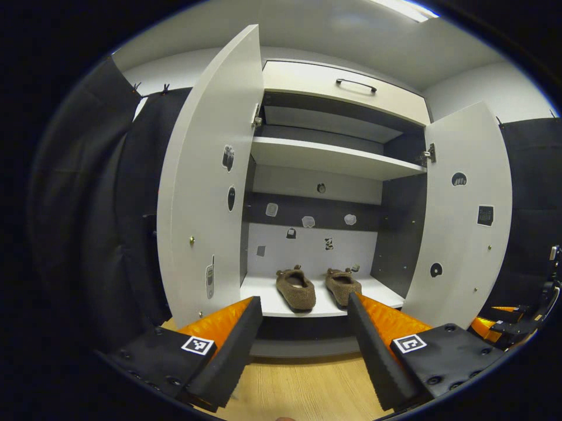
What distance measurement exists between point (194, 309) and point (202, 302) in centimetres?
2.6

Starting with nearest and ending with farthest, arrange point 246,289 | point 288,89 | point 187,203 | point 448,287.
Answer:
point 187,203 < point 448,287 < point 288,89 < point 246,289

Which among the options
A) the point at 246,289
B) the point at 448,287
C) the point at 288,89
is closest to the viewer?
the point at 448,287

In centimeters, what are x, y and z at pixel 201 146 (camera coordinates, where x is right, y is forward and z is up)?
(-7.7, 15.9, 6.9)

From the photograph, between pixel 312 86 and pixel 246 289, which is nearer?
pixel 312 86

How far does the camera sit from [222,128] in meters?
0.202

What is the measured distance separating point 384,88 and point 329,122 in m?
0.244

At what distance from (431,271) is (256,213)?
608 millimetres

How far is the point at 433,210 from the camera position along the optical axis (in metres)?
0.376

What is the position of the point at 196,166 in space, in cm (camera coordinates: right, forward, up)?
(-7.9, 15.7, 4.6)

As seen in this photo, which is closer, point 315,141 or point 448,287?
point 448,287

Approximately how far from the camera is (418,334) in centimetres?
5.6

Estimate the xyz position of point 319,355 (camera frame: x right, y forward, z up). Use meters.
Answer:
(0.103, 0.415, -0.523)

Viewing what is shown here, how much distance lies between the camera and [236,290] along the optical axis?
0.355m

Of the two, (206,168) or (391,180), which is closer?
(206,168)

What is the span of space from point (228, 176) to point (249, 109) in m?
0.165

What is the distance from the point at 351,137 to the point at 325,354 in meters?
0.919

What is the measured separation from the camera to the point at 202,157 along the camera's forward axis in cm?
16.5

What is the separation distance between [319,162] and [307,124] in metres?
0.200

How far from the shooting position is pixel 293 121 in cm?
60.6

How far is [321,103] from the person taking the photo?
16.99 inches

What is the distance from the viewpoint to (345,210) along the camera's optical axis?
0.700 metres

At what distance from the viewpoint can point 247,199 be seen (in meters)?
0.595
